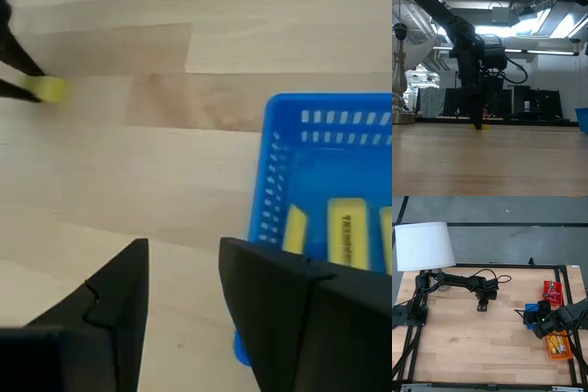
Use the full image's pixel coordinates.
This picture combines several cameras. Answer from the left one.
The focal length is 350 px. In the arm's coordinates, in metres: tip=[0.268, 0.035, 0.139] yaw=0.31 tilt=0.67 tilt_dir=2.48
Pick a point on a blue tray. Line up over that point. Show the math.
Blue tray: at (375, 164)
Going straight down, the gripper lands at: (258, 256)
Error right in the picture ≈ 0.076 m
Error up in the picture ≈ 0.059 m
Picture right, in the arm's axes = (cos(yaw), sin(yaw)) = (cos(0.31), sin(0.31)) = (0.952, 0.305)
Picture up, in the arm's axes = (-sin(yaw), cos(yaw)) = (-0.305, 0.952)
Move = error right × picture right + error up × picture up = 0.076 × (0.952, 0.305) + 0.059 × (-0.305, 0.952) = (0.054, 0.079) m
New position = tip + move = (0.268, 0.035) + (0.054, 0.079) = (0.322, 0.114) m
Distance to move = √(0.054² + 0.079²) = 0.096 m
Lined up before moving (within 0.02 m)? 0.096 ≥ 0.02, so no
